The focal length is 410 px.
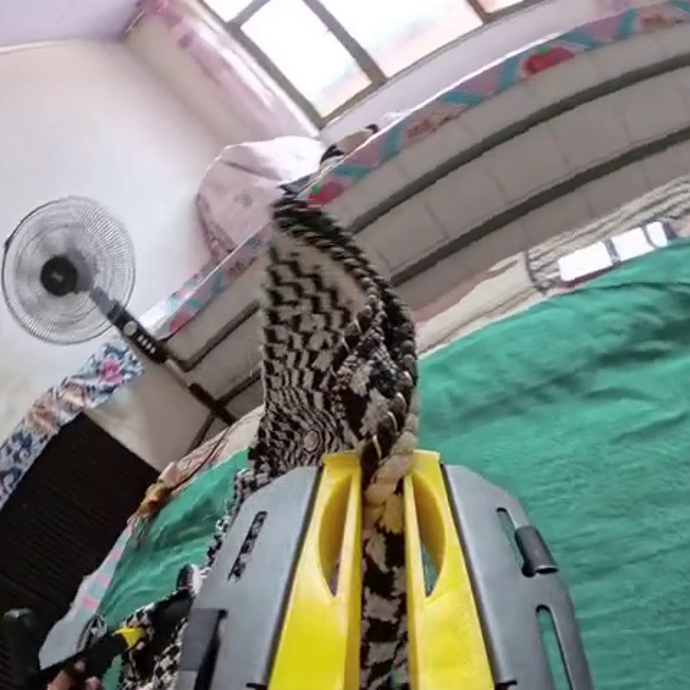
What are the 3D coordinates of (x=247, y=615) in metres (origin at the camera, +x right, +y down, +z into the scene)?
(-0.020, 0.049, 0.064)

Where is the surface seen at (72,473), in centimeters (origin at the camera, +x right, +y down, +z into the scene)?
(-99.4, 38.8, 124.7)

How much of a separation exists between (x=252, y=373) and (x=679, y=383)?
161.0cm

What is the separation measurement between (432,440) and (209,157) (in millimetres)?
3134

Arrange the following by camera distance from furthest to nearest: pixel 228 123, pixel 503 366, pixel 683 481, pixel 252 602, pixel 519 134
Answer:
pixel 228 123
pixel 519 134
pixel 503 366
pixel 683 481
pixel 252 602

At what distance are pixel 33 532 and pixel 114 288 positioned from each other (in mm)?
844

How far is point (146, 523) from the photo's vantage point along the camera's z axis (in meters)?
1.01

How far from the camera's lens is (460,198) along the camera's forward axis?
4.024 ft

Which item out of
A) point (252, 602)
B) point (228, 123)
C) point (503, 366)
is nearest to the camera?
point (252, 602)

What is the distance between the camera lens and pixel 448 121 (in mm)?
1123

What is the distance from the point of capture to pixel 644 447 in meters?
0.27

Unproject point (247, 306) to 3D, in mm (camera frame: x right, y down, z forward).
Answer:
(-379, -159, 1592)

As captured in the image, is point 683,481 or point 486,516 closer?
point 486,516

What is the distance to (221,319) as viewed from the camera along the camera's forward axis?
165.3cm

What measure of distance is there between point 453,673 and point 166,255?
253.2 cm

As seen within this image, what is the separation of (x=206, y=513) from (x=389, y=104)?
293.1cm

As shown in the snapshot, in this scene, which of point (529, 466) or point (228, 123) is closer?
point (529, 466)

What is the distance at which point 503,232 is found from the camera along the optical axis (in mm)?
1241

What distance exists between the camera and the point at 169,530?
0.87 metres

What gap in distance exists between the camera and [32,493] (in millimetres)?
1111

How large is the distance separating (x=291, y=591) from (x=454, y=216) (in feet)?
4.34

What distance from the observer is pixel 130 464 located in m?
1.42

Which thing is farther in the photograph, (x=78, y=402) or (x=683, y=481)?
(x=78, y=402)
